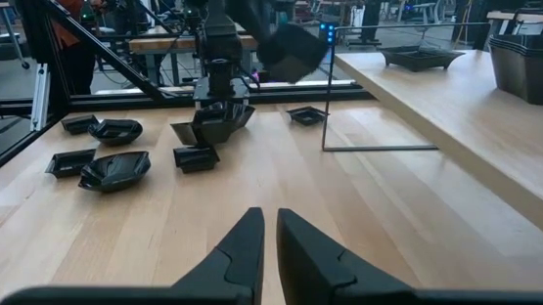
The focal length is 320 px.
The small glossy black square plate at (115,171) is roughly 9.1 cm across.
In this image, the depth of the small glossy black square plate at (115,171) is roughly 42.9 cm.
